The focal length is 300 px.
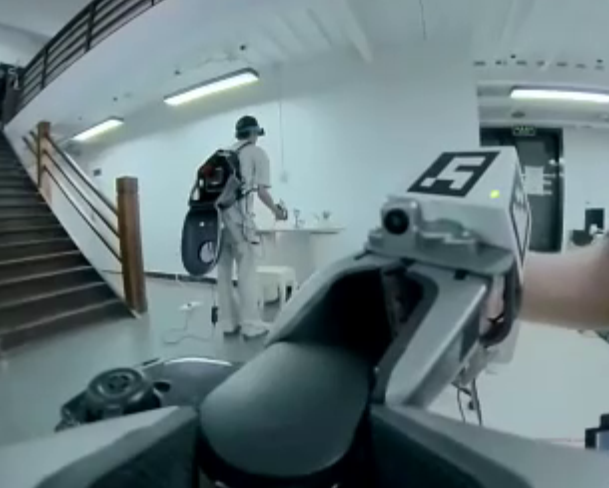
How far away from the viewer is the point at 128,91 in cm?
330.2

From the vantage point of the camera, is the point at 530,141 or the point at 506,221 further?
the point at 530,141

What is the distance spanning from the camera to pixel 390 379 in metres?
0.112

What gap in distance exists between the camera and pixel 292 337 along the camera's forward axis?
0.533 ft

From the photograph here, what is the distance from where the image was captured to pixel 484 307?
0.150 meters

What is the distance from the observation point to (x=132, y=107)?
3813 millimetres

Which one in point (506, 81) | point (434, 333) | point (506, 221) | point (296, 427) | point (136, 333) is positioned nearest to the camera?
point (296, 427)

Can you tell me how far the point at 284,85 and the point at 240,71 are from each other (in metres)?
0.641

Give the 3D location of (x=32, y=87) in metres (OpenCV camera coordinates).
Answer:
(-4.303, -2.644, 3.479)

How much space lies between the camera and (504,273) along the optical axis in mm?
153

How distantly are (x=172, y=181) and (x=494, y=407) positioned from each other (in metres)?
4.185

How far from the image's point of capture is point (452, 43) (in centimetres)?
249.5

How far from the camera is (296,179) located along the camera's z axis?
3.196m

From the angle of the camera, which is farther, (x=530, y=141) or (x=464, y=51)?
(x=530, y=141)

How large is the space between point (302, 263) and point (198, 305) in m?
1.108

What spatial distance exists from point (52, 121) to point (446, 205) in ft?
17.776

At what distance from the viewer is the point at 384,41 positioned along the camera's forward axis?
2667 mm

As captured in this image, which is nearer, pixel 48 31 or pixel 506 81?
pixel 506 81

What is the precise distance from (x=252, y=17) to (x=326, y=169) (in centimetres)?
156.4

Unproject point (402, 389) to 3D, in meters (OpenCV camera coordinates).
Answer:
(0.039, 0.056, 0.107)

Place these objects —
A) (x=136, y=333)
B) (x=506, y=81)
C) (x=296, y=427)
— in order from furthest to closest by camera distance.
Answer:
(x=506, y=81) → (x=136, y=333) → (x=296, y=427)

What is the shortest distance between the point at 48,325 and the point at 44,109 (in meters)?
3.373

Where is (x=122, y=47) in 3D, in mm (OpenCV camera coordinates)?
(-1777, -2022, 2432)
